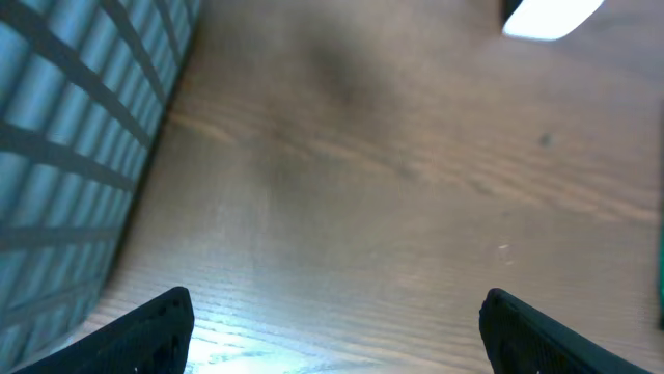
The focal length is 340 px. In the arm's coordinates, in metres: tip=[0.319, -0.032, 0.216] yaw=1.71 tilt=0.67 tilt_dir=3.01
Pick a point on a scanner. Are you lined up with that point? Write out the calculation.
Scanner: pixel (549, 16)
Spot straight below the gripper: (281, 266)
Error right in the image ≈ 0.283 m
Error up in the image ≈ 0.274 m
Image right, in the arm's axes = (cos(yaw), sin(yaw)) = (cos(1.71), sin(1.71)) = (-0.139, 0.990)
Image up, in the arm's axes = (-sin(yaw), cos(yaw)) = (-0.990, -0.139)
Move = error right × image right + error up × image up = 0.283 × (-0.139, 0.990) + 0.274 × (-0.990, -0.139) = (-0.311, 0.242) m
Goal = tip + move = (0.319, -0.032) + (-0.311, 0.242) = (0.008, 0.210) m
Distance to move = √((-0.311)² + 0.242²) = 0.394 m
Lined up (within 0.02 m)? 0.394 ≥ 0.02, so no
